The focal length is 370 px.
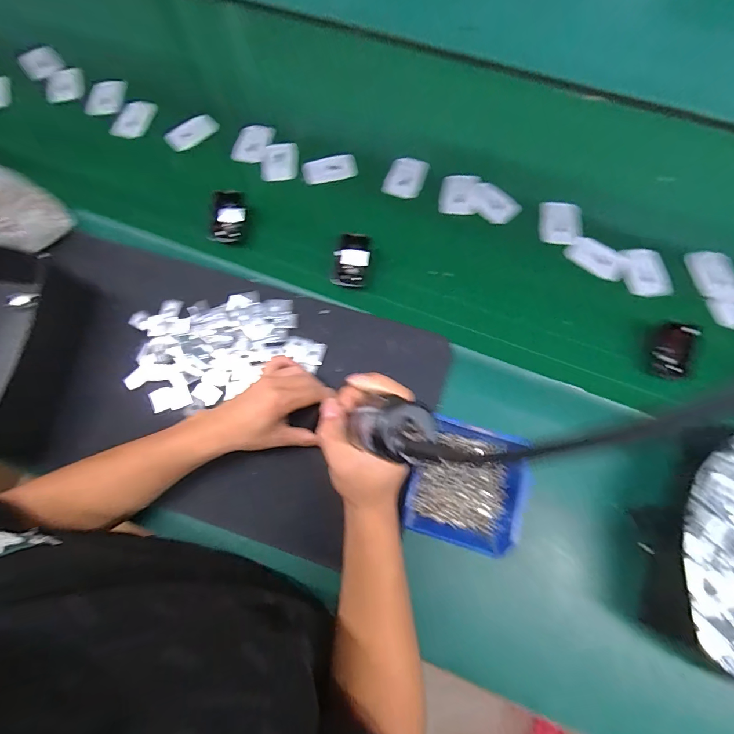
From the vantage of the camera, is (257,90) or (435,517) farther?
(257,90)

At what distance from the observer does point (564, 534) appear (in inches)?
17.15

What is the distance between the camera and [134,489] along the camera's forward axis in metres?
0.388

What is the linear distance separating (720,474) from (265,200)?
67.0 centimetres

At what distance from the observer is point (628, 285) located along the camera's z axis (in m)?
0.512

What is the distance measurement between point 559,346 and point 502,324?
78 millimetres

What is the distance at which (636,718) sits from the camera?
36.9cm

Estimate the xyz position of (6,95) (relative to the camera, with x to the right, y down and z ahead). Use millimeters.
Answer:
(-610, -459, 629)

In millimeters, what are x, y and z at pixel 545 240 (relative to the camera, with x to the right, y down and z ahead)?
(257, -181, 535)

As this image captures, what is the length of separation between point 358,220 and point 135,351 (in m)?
0.353

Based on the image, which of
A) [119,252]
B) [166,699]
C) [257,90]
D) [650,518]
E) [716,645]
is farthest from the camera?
[257,90]

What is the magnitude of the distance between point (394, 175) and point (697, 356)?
0.469 metres

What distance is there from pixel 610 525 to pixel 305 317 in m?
0.441

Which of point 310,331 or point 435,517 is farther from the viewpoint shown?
point 310,331

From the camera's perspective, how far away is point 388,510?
1.038 feet

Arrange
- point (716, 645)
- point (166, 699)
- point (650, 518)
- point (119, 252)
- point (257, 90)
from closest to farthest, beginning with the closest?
point (166, 699) → point (716, 645) → point (650, 518) → point (119, 252) → point (257, 90)

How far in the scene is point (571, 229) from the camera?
21.25 inches

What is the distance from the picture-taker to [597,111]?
67.0 centimetres

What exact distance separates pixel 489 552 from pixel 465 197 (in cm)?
47.3

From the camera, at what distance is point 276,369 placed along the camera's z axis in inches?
16.88

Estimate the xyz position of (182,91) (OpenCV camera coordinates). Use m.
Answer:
(-0.411, -0.615, 0.830)

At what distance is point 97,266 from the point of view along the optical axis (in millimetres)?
489

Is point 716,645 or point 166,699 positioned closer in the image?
point 166,699
